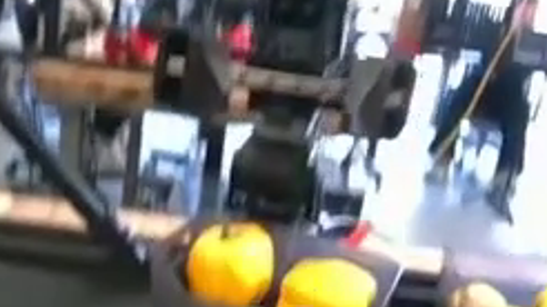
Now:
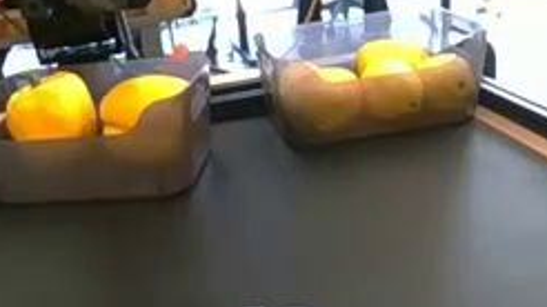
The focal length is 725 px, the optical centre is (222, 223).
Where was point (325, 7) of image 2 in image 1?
[461, 139]
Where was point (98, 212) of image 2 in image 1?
out of view
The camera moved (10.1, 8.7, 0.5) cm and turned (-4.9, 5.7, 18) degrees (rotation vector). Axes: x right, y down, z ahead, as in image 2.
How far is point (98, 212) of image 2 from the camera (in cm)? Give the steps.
Match in image 1: out of view, so can't triangulate
Depth: about 58.0 cm
